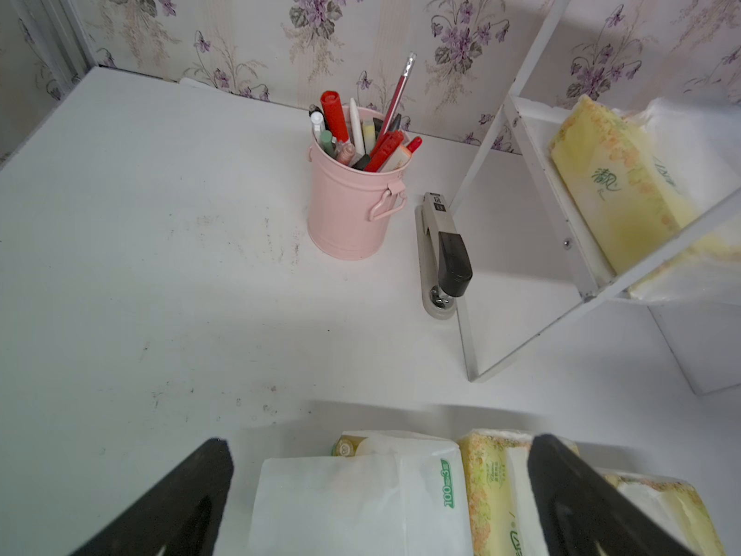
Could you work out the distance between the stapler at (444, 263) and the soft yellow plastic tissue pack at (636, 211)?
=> 15.9 centimeters
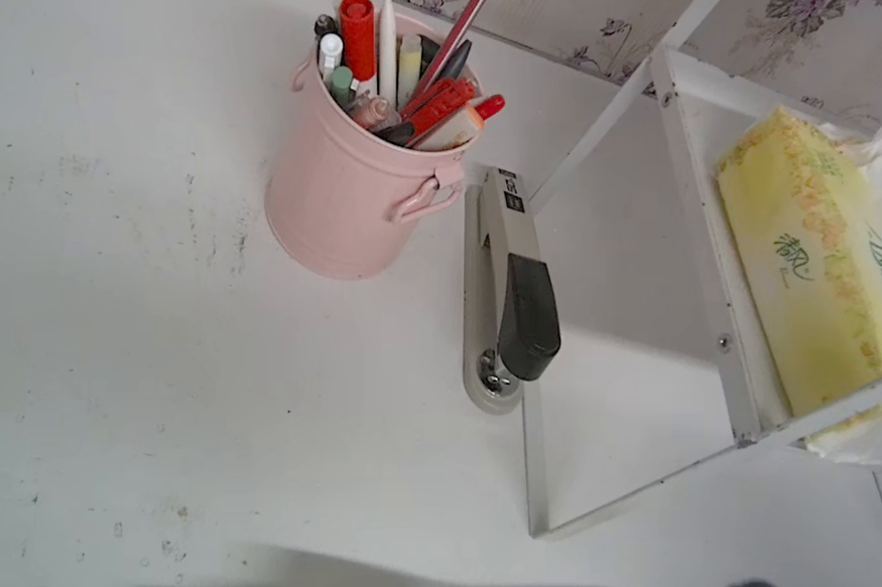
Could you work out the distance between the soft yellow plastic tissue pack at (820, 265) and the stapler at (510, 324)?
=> 16.1 centimeters
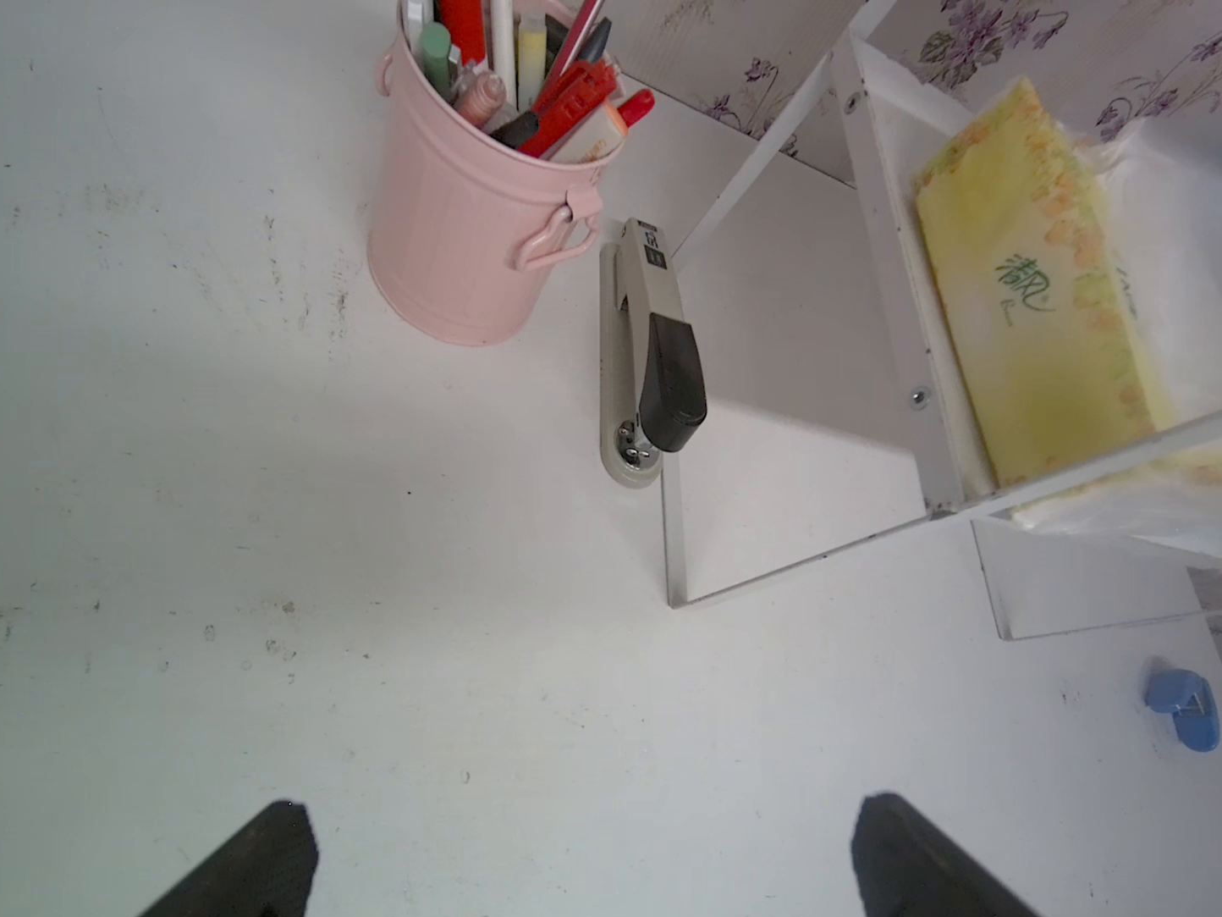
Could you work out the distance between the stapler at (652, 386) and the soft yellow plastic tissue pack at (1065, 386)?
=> 16.2 centimeters
